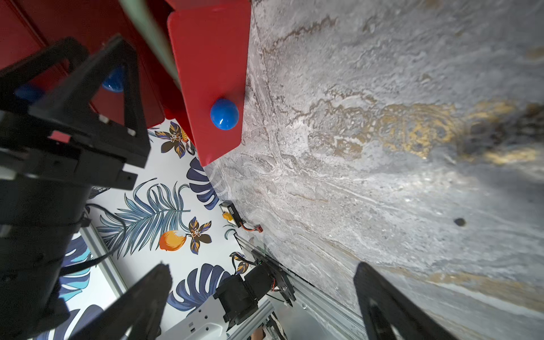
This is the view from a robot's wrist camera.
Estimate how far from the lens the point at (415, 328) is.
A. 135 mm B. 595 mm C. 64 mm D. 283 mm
C

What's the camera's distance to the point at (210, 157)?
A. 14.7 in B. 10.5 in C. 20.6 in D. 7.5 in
B

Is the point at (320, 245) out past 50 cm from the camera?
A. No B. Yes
A

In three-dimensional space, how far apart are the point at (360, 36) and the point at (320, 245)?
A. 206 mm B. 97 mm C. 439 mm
A

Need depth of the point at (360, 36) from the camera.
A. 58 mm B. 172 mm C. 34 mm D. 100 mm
D

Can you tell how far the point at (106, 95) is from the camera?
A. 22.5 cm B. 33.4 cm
A

